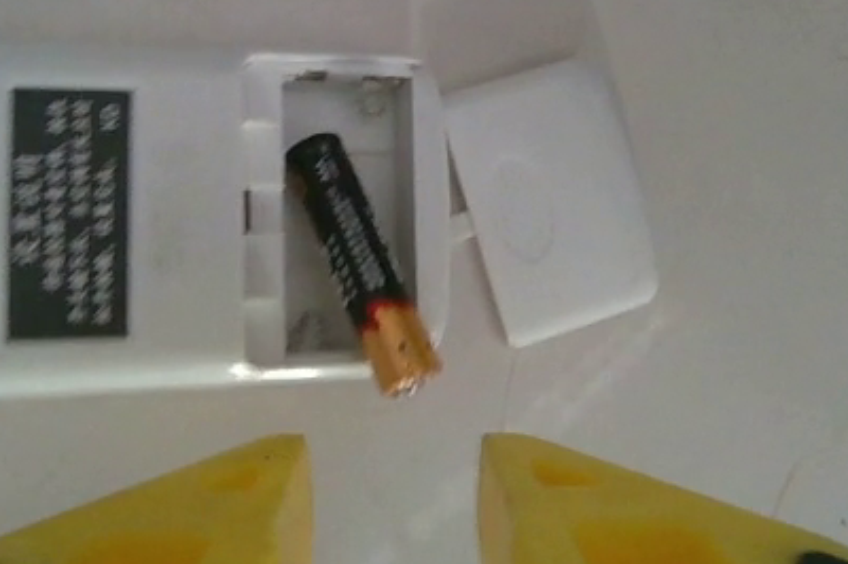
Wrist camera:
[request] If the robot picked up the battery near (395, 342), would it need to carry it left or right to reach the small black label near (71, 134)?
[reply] left
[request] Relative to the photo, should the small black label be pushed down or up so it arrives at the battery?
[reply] down
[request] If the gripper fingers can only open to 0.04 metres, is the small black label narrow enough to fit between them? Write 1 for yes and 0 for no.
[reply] 1
